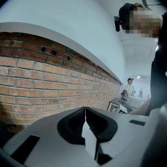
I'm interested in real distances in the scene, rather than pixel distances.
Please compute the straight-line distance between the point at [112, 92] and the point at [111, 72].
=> 82.0 cm
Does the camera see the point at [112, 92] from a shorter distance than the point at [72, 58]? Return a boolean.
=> False
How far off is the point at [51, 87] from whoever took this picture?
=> 31.7 cm
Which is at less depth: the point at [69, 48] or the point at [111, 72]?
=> The point at [69, 48]
